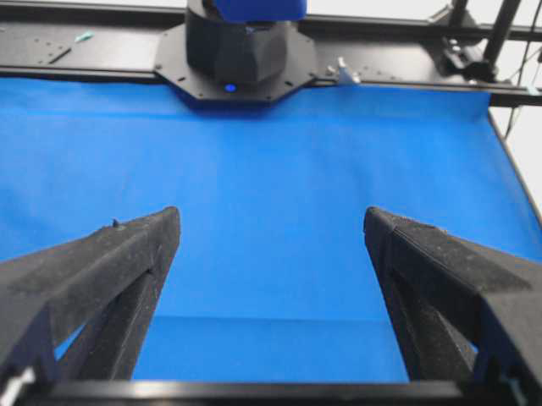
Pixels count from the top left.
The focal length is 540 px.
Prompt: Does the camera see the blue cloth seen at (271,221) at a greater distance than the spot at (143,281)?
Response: yep

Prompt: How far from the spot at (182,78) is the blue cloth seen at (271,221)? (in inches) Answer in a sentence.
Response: The distance is about 8.6 inches.

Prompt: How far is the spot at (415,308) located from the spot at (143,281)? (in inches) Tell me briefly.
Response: Around 2.8 inches, point to point.

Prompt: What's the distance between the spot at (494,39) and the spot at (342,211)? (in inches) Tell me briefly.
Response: Around 14.7 inches.

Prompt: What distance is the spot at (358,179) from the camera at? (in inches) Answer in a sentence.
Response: I'd estimate 21.6 inches.

